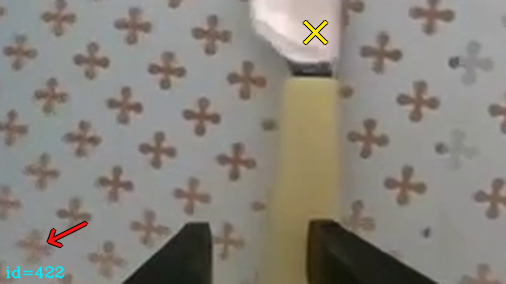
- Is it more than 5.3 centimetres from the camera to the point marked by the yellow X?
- yes
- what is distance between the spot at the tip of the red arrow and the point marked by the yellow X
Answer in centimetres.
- 6.9 centimetres
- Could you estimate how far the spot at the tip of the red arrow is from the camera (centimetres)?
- 13.1 centimetres
